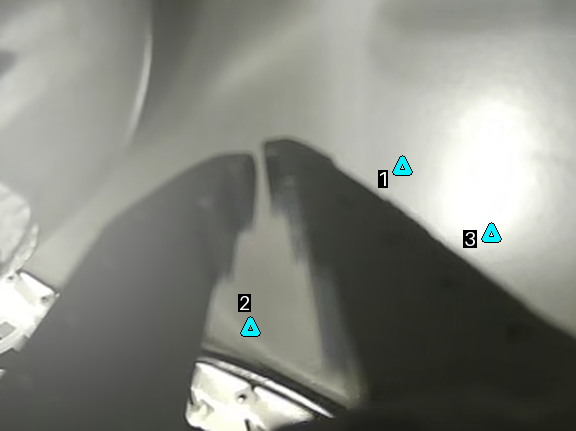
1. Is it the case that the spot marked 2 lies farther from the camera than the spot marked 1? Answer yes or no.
Yes.
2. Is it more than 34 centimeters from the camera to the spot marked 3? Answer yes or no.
No.
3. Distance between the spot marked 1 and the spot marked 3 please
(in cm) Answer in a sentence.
I get 2.4 centimeters.
